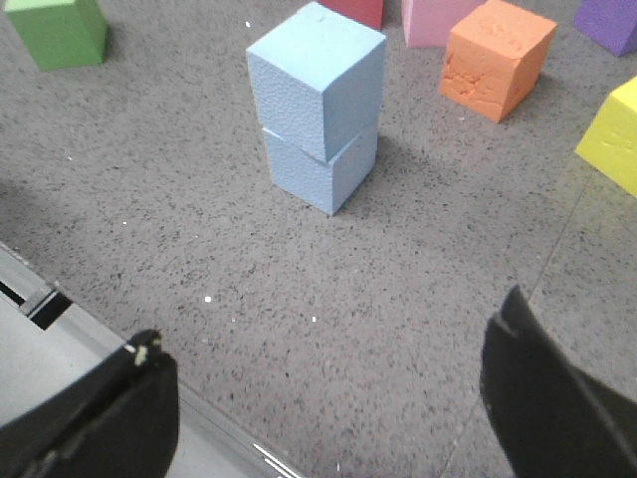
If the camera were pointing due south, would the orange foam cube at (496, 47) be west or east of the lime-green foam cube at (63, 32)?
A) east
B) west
B
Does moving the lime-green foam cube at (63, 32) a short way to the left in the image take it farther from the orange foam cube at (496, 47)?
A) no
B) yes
B
